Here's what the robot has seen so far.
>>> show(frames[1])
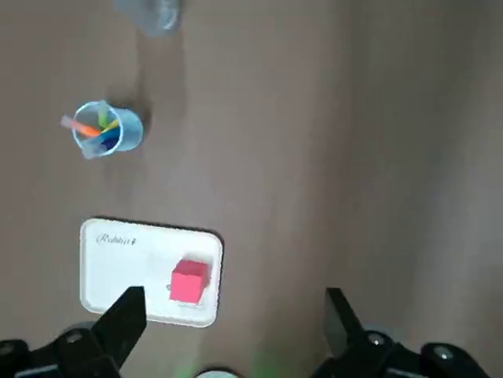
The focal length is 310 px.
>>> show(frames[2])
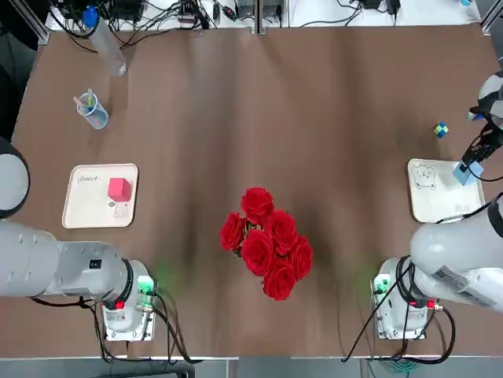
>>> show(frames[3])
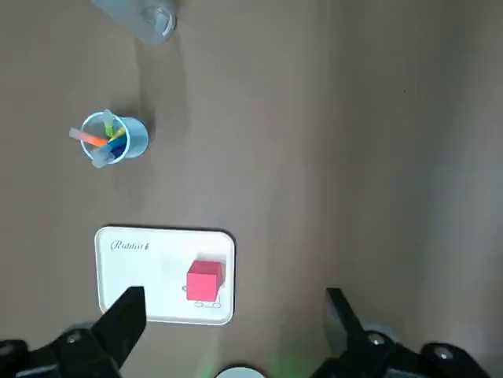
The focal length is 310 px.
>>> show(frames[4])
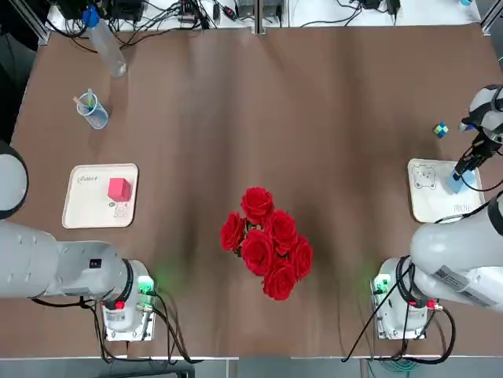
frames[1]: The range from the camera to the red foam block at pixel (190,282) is 60.0 cm.
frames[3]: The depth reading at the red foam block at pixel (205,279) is 61.0 cm.
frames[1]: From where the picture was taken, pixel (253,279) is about 66.1 cm away.
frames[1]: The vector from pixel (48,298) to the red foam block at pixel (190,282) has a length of 36.2 cm.
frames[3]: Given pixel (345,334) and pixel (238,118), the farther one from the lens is pixel (238,118).
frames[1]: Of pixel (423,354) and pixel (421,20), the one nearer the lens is pixel (423,354).
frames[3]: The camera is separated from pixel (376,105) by 59.4 cm.
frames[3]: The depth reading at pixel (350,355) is 8.6 cm.
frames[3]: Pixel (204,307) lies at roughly 69.0 cm from the camera.
